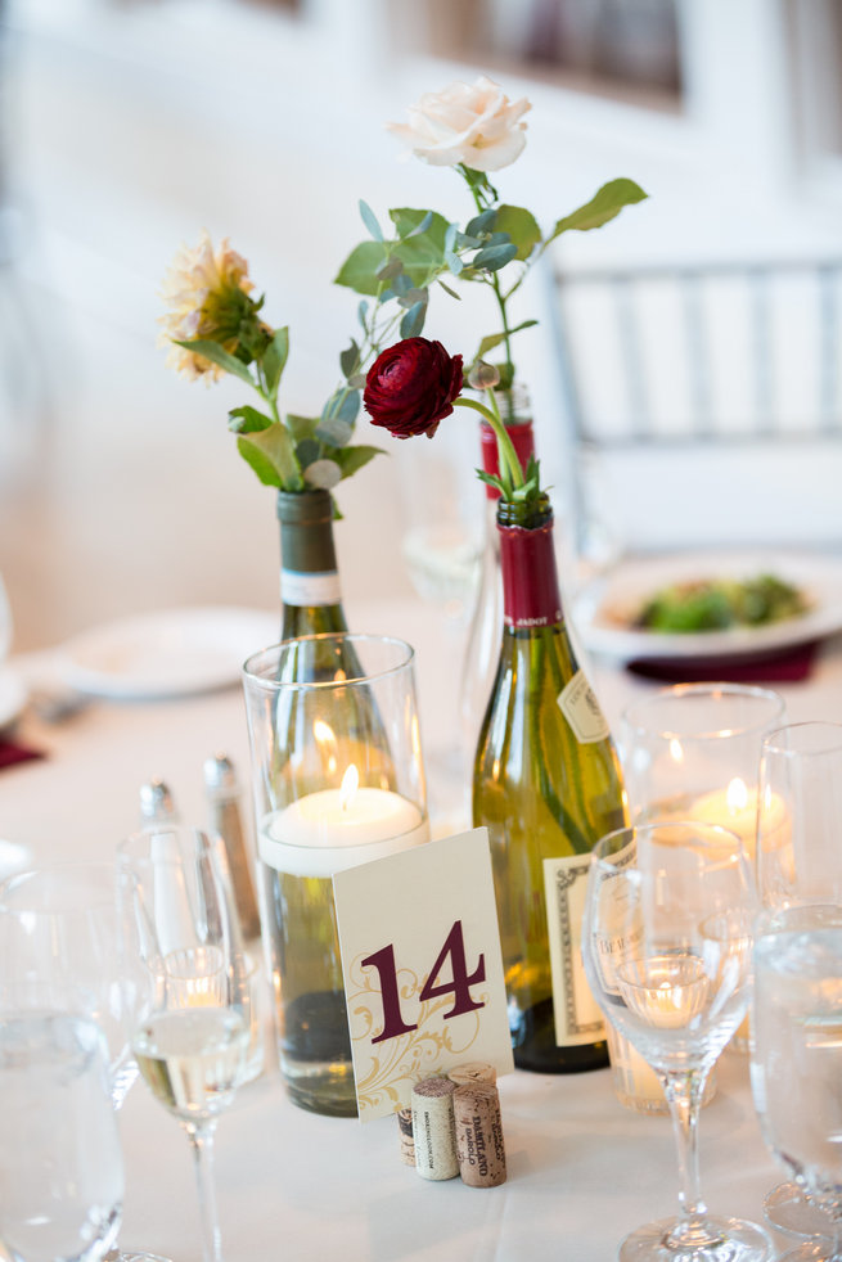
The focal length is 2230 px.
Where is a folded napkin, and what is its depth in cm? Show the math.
Pixel: (732, 668)
Opposite edges: (626, 668), (814, 661)
Span in pixels = √((814 - 626)² + (668 - 661)²) = 188 px
Actual span ≈ 14.2 cm
Distance from the camera = focal length × actual span / span in pixels = 2230 × 14.2 / 188 = 168.4 cm
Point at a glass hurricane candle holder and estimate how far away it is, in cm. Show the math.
Pixel: (325, 826)
Opposite edges: (306, 1108), (345, 634)
Span in pixels = √((345 - 306)² + (1108 - 634)²) = 476 px
Actual span ≈ 24.8 cm
Distance from the camera = focal length × actual span / span in pixels = 2230 × 24.8 / 476 = 116.2 cm
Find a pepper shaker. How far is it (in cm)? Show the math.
Pixel: (232, 837)
Opposite edges: (215, 756), (253, 937)
Span in pixels = √((253 - 215)² + (937 - 756)²) = 185 px
Actual span ≈ 11.2 cm
Distance from the camera = focal length × actual span / span in pixels = 2230 × 11.2 / 185 = 135.0 cm
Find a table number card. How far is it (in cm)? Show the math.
Pixel: (421, 967)
Opposite edges: (405, 1105), (431, 843)
Span in pixels = √((431 - 405)² + (1105 - 843)²) = 263 px
Actual span ≈ 13.2 cm
Distance from the camera = focal length × actual span / span in pixels = 2230 × 13.2 / 263 = 111.9 cm
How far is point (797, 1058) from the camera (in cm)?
95.6
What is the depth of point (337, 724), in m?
1.16
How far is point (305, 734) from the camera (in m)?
1.16
